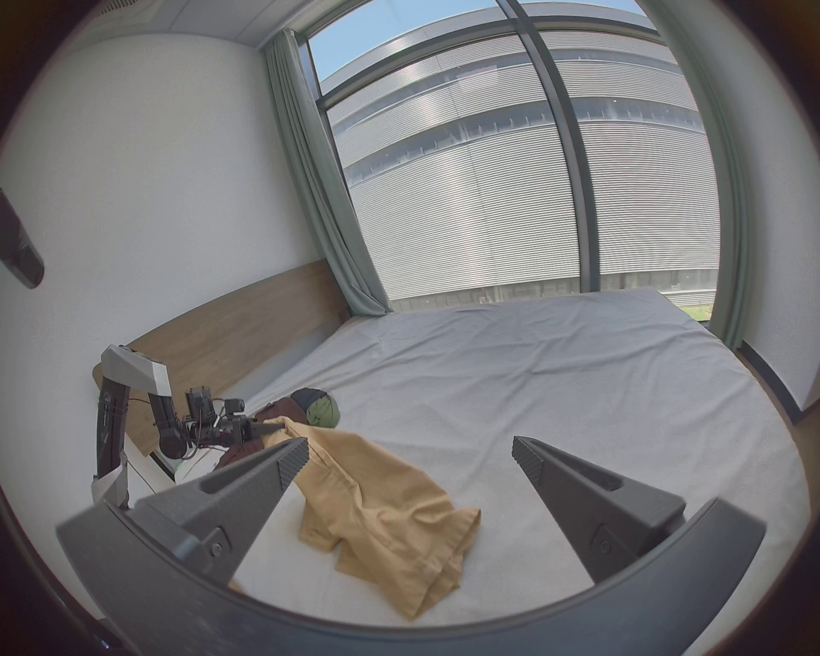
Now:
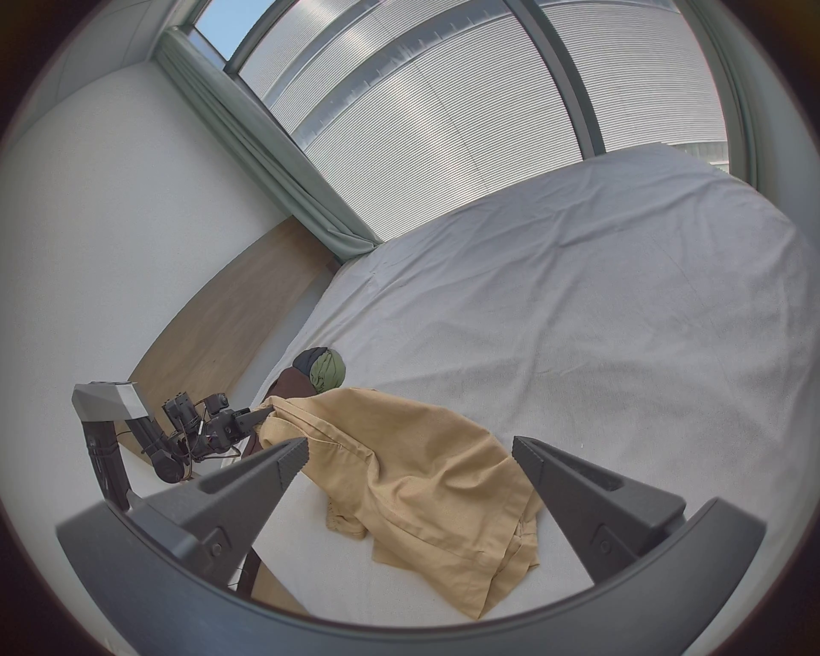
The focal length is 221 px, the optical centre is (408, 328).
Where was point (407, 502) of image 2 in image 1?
[385, 523]
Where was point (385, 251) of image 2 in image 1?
[394, 321]
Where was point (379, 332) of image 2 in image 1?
[375, 397]
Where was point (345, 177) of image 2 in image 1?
[381, 246]
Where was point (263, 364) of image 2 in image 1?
[255, 380]
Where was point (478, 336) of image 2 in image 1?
[453, 426]
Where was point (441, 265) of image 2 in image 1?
[439, 357]
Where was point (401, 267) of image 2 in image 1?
[405, 345]
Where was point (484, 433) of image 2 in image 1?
[443, 492]
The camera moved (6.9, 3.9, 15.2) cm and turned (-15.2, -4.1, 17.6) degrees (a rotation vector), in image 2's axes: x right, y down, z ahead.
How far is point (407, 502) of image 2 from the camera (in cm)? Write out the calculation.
Same point in image 1: (385, 523)
Lens distortion: too large to triangulate
Estimated depth: about 18.8 cm
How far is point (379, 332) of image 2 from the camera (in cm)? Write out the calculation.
Same point in image 1: (375, 397)
Lens distortion: small
With the camera's turn undone = (375, 397) rotated by (15.2, 4.1, -17.6) degrees = (405, 341)
Disparity in x = 405 - 379 = 26 px
Pixels from centre = 405 - 408 = -3 px
Depth = (focal length * move right - pixels from centre * move ahead) / disparity = (221 * 6.9 - (-3) * 15.2) / 26 = (1524.9 - (-45.6)) / 26 = 1570.5 / 26 = 60.4 cm
